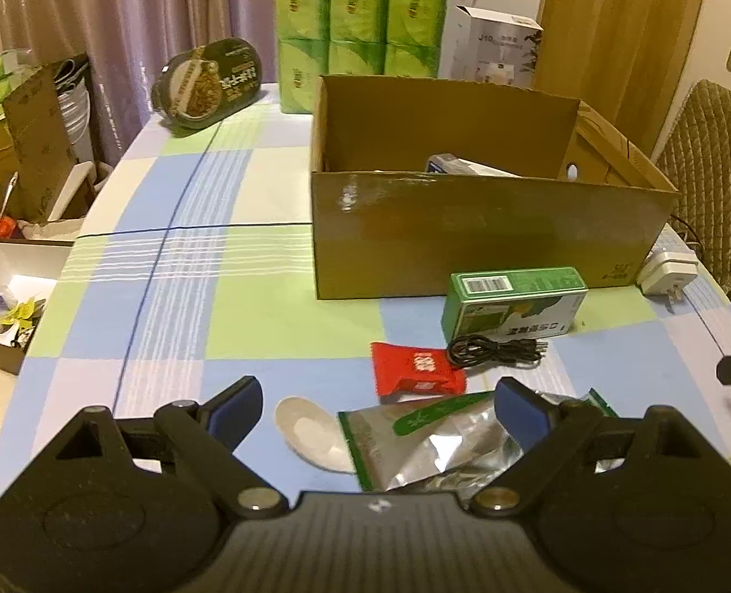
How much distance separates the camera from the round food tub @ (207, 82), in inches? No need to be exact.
21 in

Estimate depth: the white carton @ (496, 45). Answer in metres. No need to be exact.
0.56 m

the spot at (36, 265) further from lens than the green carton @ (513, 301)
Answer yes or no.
Yes

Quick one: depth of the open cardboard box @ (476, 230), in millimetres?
301 mm

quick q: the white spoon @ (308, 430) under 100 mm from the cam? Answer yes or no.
No

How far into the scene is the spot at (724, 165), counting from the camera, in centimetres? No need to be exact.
64 cm

